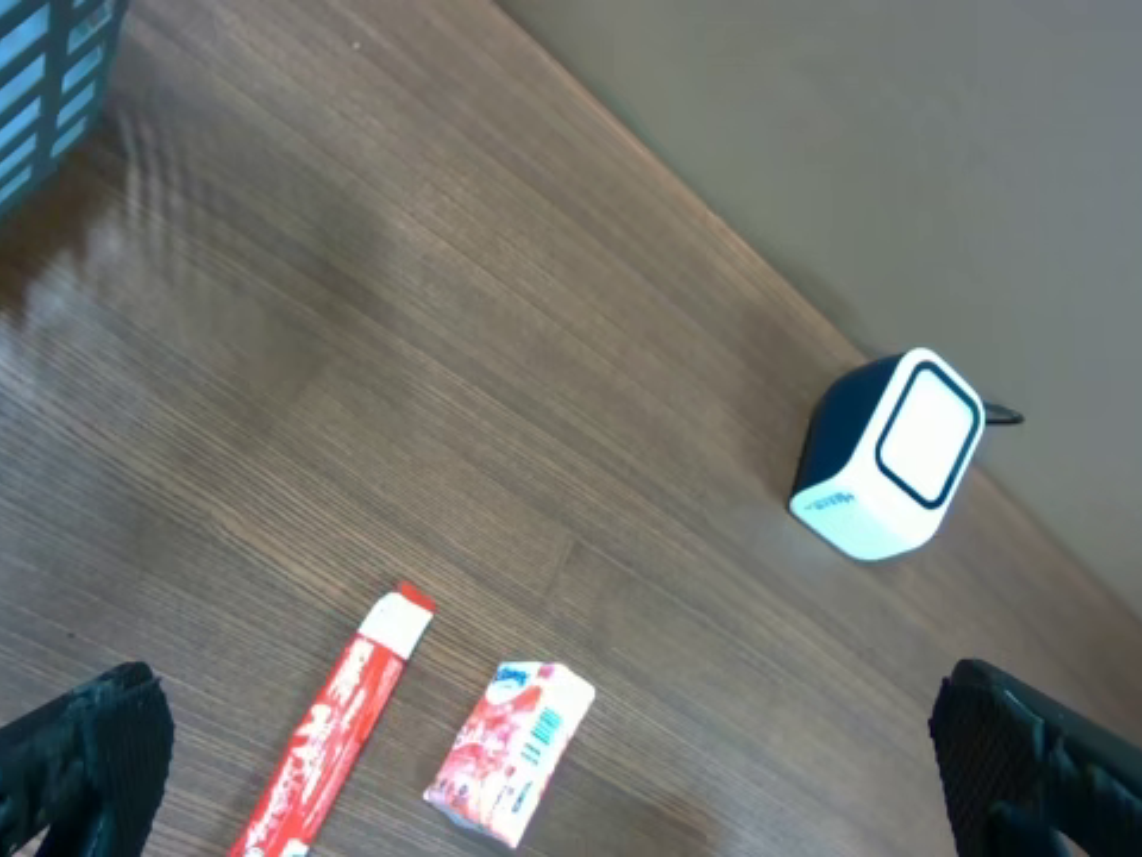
left or right: which way does the long red packet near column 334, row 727 go to reach the white barcode scanner?
[a] left
[b] right
b
Is the white barcode scanner too wide to fit in the gripper, which opens to 20 cm?
[a] No
[b] Yes
a
The white barcode scanner won't move. To reach it, does the long red packet go up or down in the image?
[a] up
[b] down
a
depth check: moving the long red packet to the white barcode scanner, does it go closer to the camera or farther from it?
[a] closer
[b] farther
b
